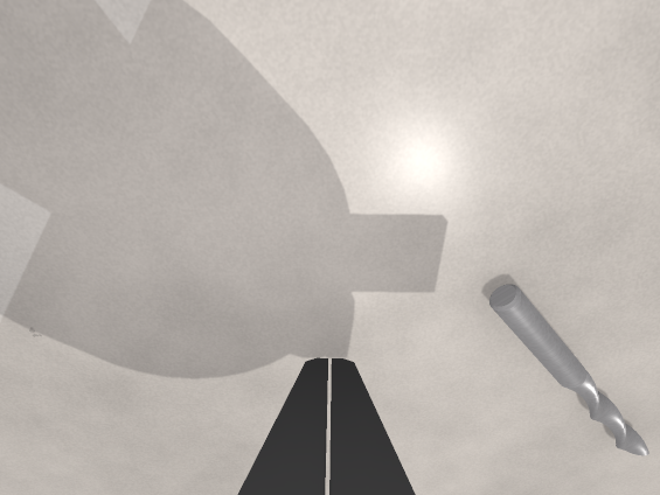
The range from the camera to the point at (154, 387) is 11.0 centimeters.
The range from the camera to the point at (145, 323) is 9.8 centimeters.
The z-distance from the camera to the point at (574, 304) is 9.5 centimeters.
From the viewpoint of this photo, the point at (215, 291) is 9.3 centimeters away.
